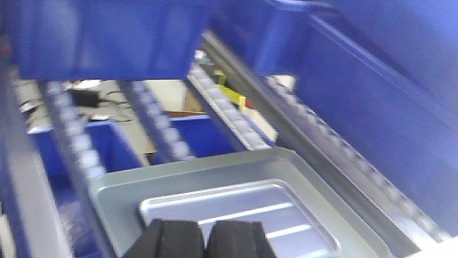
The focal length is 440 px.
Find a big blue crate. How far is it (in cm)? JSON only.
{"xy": [121, 20], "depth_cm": 69.4}
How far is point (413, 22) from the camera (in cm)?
71.6
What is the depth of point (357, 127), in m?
0.795
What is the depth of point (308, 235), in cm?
57.7
